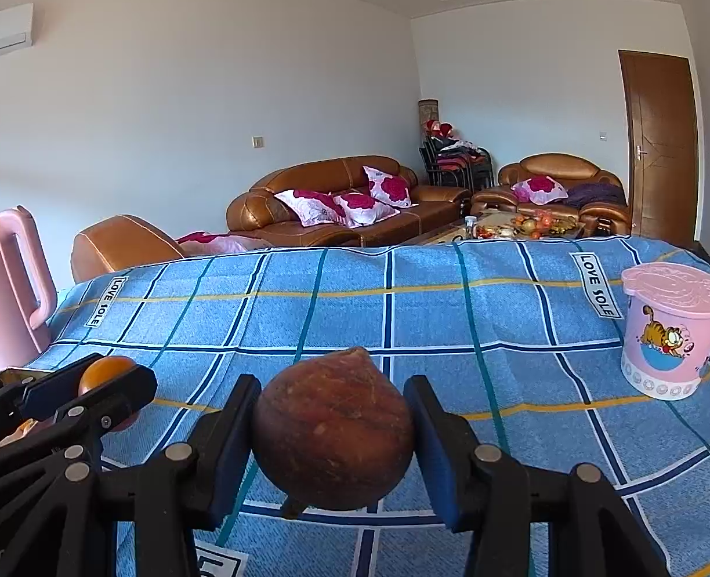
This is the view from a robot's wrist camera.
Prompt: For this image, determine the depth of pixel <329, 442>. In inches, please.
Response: 3.4 inches.

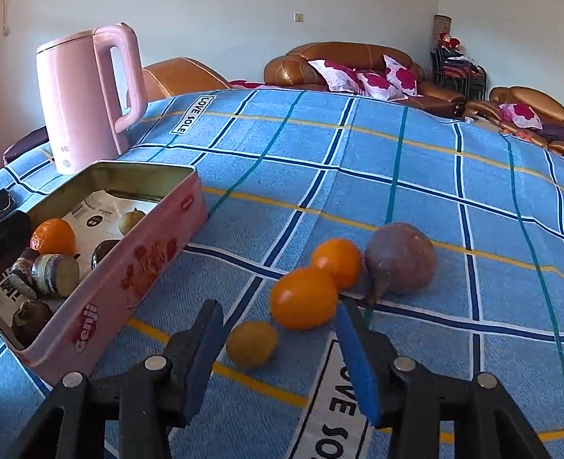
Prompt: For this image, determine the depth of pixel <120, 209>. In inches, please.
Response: 10.7 inches.

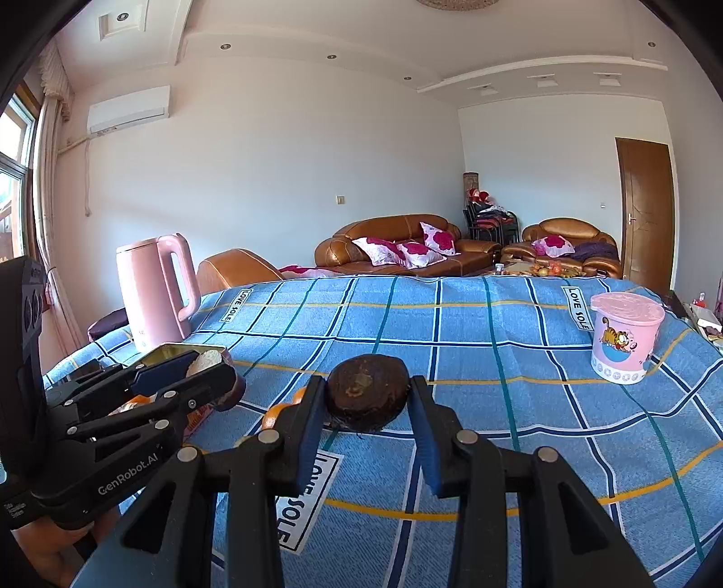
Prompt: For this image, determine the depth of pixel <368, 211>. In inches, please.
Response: 119.7 inches.

